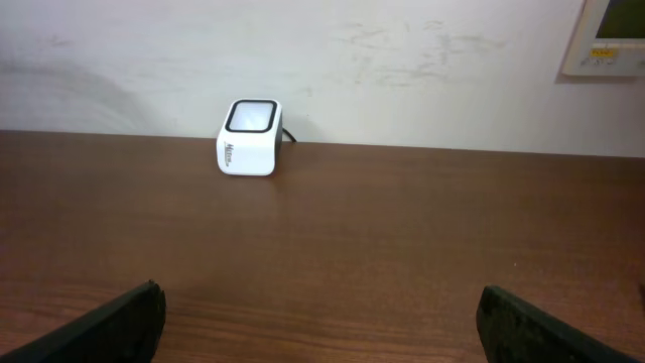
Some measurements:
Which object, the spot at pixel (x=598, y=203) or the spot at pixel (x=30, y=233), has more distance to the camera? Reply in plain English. The spot at pixel (x=598, y=203), it's more distant.
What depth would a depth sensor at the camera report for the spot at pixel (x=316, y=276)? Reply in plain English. About 33.0 centimeters.
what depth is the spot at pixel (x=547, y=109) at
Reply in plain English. Roughly 56.2 centimeters.
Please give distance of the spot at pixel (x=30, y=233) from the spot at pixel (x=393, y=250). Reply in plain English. 43.0 centimeters or so.
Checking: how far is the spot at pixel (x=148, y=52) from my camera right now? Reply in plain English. The depth is 59.2 centimeters.
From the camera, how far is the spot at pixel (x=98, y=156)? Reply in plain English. Its depth is about 57.4 centimeters.
